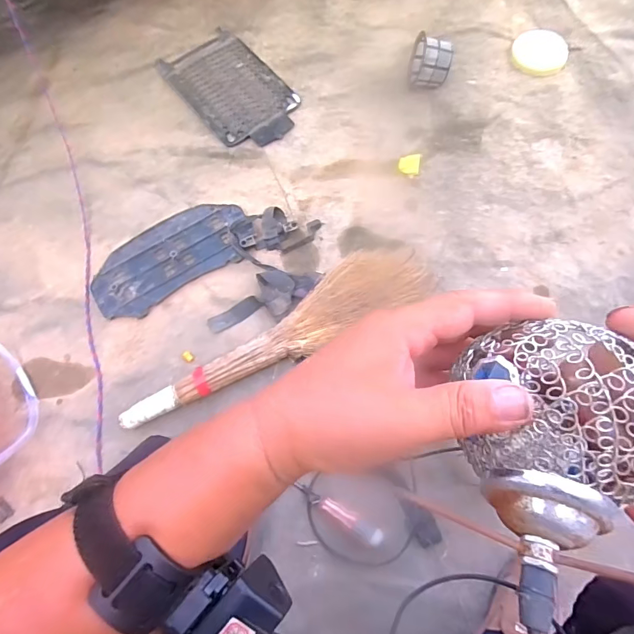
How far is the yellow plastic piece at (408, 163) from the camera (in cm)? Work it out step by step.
Edge pixels: (397, 164), (420, 164)
Actual size: about 5.2 cm
Size in the image = 420 - 397 = 23 px
Focal length: about 410 px
Depth = focal length * actual size / size in the image = 410 * 5.2 / 23 = 92.7 cm
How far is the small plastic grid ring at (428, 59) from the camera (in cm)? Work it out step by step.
Edge pixels: (424, 31), (424, 88)
Actual size: about 13.6 cm
Size in the image = 88 - 31 = 57 px
Depth = focal length * actual size / size in the image = 410 * 13.6 / 57 = 97.8 cm
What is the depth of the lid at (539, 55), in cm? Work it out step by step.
Edge pixels: (510, 52), (569, 52)
Actual size: about 14.8 cm
Size in the image = 569 - 510 = 59 px
Depth = focal length * actual size / size in the image = 410 * 14.8 / 59 = 102.8 cm
